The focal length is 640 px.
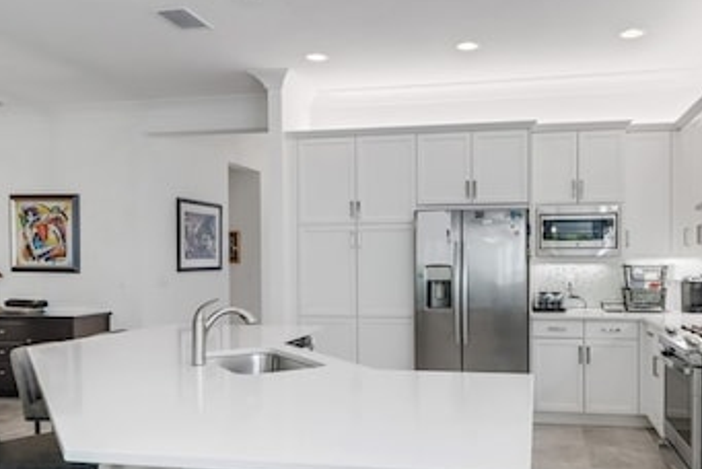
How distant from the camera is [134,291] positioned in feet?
21.4

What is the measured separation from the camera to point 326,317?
5.44m

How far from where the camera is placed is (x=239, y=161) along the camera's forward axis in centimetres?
838

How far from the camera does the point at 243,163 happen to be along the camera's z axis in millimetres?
8465

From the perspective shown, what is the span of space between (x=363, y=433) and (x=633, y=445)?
3.61 metres

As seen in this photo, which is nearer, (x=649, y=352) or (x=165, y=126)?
(x=649, y=352)

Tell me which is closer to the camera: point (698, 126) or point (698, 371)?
point (698, 371)

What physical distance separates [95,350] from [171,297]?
3717 millimetres

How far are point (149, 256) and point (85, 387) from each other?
4425mm

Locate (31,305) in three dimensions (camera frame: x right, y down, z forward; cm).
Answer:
(-304, 71, 648)

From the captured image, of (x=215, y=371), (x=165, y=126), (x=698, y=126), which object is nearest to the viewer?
(x=215, y=371)

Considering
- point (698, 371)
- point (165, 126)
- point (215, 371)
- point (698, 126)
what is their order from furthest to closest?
point (165, 126) → point (698, 126) → point (698, 371) → point (215, 371)

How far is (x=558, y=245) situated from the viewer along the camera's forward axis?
17.1 feet

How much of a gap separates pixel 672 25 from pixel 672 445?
270 cm

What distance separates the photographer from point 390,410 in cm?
181

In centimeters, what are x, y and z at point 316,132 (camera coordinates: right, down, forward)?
(-27, -83, 550)

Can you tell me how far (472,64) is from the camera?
503cm

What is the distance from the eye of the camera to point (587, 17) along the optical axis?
4.06 metres

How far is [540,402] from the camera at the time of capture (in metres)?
4.94

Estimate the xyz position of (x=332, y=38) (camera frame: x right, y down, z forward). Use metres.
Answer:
(-0.11, -1.31, 4.52)

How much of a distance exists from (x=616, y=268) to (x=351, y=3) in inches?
125

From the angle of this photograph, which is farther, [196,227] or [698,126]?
[196,227]

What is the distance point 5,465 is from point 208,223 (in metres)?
5.27
